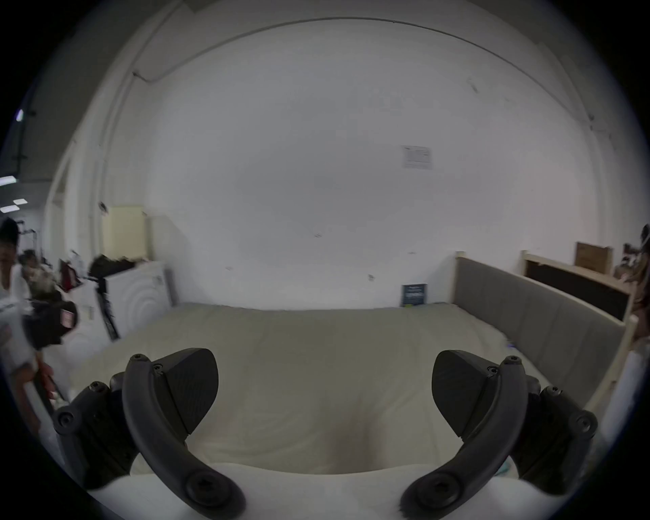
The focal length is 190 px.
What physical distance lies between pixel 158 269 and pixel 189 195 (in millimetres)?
621

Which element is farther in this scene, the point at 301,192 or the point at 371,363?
the point at 301,192

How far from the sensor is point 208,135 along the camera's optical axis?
3.624ft

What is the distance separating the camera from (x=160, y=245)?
1.286 meters

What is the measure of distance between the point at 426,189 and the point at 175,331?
67.91 inches

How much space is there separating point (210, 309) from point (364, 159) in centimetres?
141.9

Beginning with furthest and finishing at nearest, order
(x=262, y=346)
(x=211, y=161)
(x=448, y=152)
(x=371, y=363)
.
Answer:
(x=211, y=161)
(x=448, y=152)
(x=262, y=346)
(x=371, y=363)

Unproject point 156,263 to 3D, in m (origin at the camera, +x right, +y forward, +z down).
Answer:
(-1.279, 1.087, 0.027)

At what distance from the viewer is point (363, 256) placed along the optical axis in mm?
1193

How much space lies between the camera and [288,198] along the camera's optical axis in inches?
45.69

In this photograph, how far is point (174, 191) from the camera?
1.196 metres

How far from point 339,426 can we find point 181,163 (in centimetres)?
189.1

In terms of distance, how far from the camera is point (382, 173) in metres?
1.092

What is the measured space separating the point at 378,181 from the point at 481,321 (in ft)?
3.272

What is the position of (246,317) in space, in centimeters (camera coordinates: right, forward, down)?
(-47.1, 105.5, 34.2)

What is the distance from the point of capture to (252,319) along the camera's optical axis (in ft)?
3.424

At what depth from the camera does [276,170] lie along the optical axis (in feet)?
3.719

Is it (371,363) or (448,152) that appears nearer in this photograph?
(371,363)

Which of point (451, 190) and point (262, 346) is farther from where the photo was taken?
point (451, 190)

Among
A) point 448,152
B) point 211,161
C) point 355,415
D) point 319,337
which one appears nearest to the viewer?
point 355,415

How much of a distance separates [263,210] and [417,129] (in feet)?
3.885

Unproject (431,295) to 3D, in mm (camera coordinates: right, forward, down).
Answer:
(746, 1202, 245)

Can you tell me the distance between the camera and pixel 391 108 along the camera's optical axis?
3.259 feet
